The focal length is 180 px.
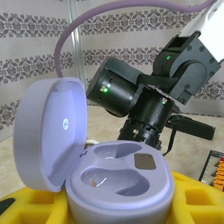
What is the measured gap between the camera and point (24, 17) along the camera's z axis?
0.625m

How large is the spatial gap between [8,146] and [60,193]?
56.8cm

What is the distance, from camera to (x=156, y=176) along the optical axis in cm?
6.8

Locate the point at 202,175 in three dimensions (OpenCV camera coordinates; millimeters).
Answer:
(181, 126, 356)

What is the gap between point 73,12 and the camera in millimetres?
808

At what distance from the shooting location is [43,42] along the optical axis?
27.97 inches

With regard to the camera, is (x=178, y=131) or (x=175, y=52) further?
(x=178, y=131)

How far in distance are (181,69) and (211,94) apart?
0.552 metres

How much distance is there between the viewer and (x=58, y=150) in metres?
0.079

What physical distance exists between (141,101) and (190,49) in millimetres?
91

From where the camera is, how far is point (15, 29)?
1.967 feet

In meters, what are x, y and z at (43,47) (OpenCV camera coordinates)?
(-0.262, -0.248, 0.710)

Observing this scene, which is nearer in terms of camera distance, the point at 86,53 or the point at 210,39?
the point at 210,39

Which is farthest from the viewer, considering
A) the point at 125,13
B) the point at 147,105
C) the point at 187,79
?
the point at 125,13

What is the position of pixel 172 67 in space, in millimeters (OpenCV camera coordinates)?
(75, -55, 225)

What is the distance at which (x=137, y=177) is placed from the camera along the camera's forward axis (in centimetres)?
7.0

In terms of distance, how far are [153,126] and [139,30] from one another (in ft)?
1.939

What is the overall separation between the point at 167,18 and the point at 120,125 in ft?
1.409

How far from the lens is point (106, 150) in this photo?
0.090 m

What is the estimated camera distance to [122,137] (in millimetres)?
265

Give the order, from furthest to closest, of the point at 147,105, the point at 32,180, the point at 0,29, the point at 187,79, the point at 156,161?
the point at 0,29, the point at 147,105, the point at 187,79, the point at 156,161, the point at 32,180

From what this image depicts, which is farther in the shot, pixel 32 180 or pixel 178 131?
pixel 178 131

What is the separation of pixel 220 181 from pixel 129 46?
615 millimetres
